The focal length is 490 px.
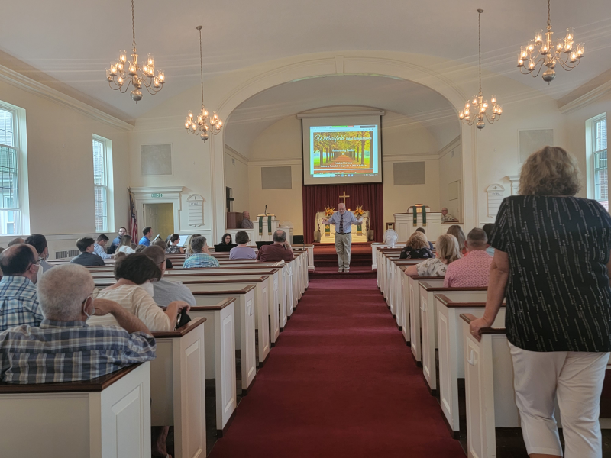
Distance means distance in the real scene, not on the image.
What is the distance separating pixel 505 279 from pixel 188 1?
27.3 ft

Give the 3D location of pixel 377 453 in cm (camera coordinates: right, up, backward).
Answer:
(37, -115, -252)

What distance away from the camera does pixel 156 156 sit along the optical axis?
41.4ft

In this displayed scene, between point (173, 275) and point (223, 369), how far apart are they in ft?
5.93

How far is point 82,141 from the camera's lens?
1032 centimetres

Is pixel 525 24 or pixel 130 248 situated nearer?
pixel 130 248

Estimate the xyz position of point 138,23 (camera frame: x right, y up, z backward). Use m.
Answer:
(-2.95, 3.64, -8.73)

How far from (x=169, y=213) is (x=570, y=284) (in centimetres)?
1297

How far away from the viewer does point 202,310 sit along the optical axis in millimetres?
2811

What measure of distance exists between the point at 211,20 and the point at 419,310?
7.62 meters

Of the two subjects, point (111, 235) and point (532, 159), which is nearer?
point (532, 159)

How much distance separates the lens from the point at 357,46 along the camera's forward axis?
38.8ft

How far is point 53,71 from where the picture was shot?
9.03m

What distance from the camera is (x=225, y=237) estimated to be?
8977 millimetres

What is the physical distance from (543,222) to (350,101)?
14951 millimetres

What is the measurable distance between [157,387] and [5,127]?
25.0 ft

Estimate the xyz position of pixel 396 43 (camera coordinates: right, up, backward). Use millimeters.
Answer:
(2126, 4332, -11508)

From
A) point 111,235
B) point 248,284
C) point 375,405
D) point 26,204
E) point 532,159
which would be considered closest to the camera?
point 532,159

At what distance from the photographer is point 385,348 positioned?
14.9 ft

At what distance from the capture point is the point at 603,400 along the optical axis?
2.27 meters

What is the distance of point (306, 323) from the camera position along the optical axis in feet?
18.8

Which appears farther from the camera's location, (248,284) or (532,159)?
(248,284)

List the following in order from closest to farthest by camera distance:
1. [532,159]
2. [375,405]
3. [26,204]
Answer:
[532,159] < [375,405] < [26,204]
